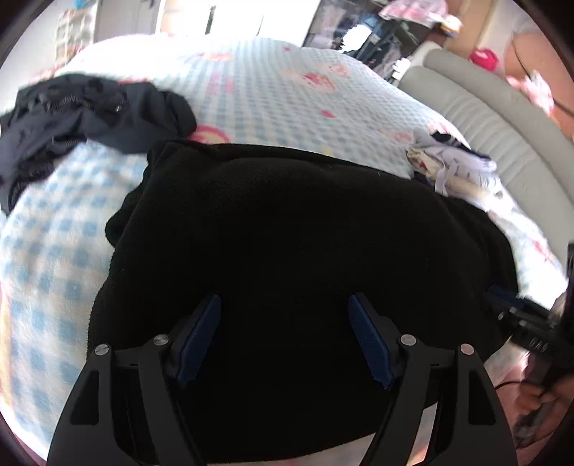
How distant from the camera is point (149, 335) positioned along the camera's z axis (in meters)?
0.09

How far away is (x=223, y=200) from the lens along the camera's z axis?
0.12m

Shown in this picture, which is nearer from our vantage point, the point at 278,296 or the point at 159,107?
the point at 278,296

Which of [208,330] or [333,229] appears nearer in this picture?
[208,330]

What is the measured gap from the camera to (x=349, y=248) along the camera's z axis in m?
0.13

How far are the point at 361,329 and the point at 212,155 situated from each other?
14.7 cm

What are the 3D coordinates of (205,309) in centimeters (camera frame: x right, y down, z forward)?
(-3.6, 3.2, 9.4)

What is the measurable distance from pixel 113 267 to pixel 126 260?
0.036ft

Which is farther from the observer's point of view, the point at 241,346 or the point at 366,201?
the point at 366,201

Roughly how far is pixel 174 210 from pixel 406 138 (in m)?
0.58

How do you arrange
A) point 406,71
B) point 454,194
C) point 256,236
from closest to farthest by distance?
point 256,236 < point 454,194 < point 406,71

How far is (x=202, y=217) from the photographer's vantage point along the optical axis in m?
0.12

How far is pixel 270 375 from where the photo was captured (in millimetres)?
98

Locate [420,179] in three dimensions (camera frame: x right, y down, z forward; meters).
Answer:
(0.266, -0.115, 0.355)

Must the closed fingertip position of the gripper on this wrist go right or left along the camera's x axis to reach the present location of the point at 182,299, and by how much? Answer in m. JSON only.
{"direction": "left", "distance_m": 0.052}

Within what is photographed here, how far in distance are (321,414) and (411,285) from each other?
0.332ft

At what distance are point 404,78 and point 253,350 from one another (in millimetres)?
1528

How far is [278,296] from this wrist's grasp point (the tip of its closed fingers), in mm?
16

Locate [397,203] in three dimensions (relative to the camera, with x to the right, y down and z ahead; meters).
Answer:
(0.088, -0.028, 0.152)

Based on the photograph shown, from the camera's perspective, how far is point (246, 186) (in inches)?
5.04

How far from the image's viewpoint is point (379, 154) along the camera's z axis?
383 mm

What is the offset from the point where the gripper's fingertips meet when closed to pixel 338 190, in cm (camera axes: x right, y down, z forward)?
(3.8, -6.7, 1.3)

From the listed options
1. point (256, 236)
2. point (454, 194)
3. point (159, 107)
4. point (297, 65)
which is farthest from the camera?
point (297, 65)

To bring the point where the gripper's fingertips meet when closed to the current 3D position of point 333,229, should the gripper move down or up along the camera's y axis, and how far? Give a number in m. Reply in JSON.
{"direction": "up", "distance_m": 0.041}

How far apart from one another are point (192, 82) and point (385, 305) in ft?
1.74

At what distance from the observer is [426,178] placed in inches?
13.77

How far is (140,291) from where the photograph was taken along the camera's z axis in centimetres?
9.2
